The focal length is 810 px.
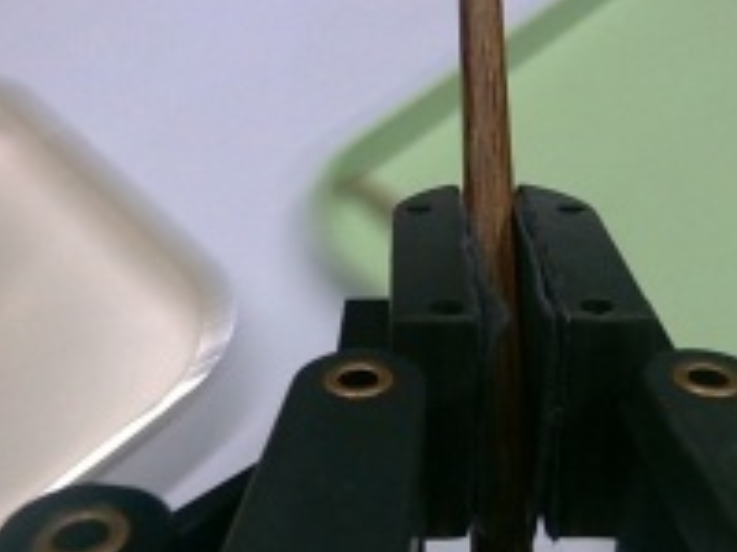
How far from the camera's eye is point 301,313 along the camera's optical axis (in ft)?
0.764

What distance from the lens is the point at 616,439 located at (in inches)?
3.21

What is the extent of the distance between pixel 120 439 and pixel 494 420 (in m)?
0.144

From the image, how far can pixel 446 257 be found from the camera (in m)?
0.092

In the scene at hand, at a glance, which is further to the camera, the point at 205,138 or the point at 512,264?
the point at 205,138

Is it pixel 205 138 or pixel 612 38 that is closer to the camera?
pixel 205 138

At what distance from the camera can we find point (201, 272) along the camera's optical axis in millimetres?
242

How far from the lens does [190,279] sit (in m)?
0.240

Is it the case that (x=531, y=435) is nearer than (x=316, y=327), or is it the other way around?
(x=531, y=435)

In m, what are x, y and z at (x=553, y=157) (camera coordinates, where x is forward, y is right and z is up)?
(0.265, 0.062, 0.040)

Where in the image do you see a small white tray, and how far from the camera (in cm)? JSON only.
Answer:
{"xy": [24, 405], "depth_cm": 21.6}

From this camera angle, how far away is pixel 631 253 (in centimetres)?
24.0

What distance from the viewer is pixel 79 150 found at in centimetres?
26.8

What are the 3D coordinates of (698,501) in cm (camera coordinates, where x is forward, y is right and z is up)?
(6.2, 2.6, -1.8)

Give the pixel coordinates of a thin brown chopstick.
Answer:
[479,68]

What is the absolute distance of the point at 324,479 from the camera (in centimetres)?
6.4

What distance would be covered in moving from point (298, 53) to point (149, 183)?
0.078m

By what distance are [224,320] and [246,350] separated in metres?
0.012

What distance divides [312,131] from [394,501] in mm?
227
